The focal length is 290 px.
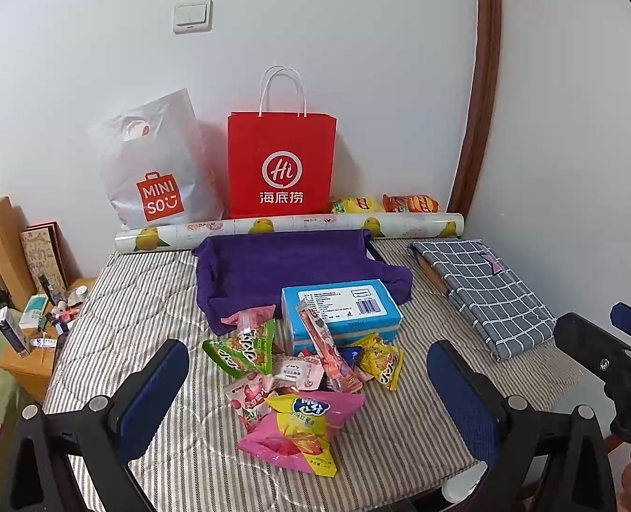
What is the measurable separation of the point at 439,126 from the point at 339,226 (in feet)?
1.51

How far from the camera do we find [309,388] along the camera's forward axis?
0.952 feet

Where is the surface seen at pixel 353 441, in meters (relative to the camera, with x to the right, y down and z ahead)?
(0.045, 0.213, 0.277)

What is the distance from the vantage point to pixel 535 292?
593mm

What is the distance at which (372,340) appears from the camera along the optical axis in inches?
13.43

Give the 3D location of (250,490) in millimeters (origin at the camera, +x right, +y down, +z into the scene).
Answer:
(-65, 241, 214)

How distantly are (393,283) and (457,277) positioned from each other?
146 millimetres

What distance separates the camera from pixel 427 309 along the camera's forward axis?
1.597 feet

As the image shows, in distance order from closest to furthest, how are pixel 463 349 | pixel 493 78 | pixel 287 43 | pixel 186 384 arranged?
1. pixel 186 384
2. pixel 463 349
3. pixel 287 43
4. pixel 493 78

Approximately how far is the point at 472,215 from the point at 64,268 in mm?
1327

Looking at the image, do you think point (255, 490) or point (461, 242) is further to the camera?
point (461, 242)

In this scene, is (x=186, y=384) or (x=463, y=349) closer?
(x=186, y=384)

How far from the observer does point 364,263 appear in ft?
1.91

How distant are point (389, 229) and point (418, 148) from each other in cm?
29.4

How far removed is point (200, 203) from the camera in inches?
22.37

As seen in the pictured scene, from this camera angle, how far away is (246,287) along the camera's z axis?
489 millimetres

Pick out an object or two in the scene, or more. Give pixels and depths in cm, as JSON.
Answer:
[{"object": "yellow crinkly packet", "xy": [381, 358], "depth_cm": 34.1}, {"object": "purple cloth-lined tray", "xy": [286, 268], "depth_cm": 54.8}, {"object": "light blue barcoded box", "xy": [342, 309], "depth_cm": 38.4}, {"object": "red paper Hi bag", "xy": [281, 165], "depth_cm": 58.5}, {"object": "lemon-print paper roll", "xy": [290, 228], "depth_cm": 60.5}, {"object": "white Miniso plastic bag", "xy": [151, 165], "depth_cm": 47.9}]

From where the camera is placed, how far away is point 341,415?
0.25 m
